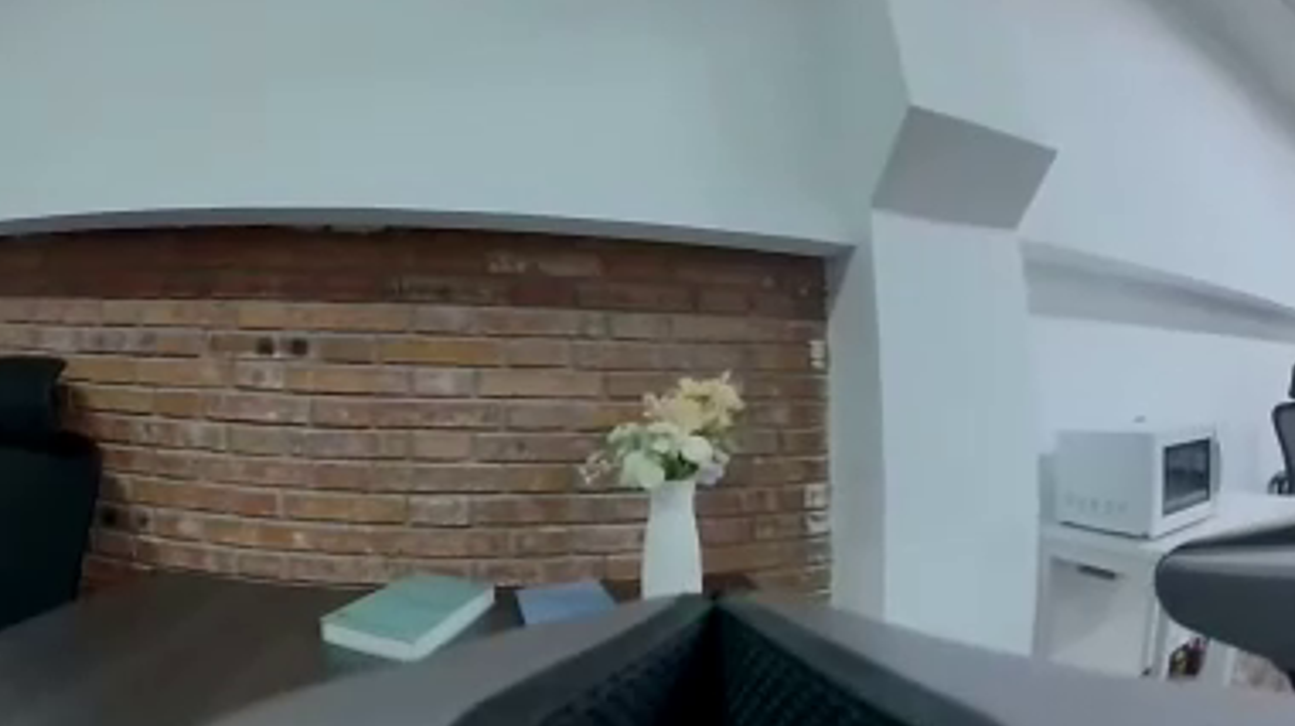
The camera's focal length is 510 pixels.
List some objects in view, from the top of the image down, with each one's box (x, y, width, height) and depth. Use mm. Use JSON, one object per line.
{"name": "white microwave", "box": [1046, 426, 174, 113], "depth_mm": 877}
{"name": "white flower vase", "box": [641, 477, 61, 123], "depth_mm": 717}
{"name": "teal book", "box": [320, 576, 174, 85], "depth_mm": 611}
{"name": "blue book", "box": [515, 579, 98, 48], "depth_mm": 786}

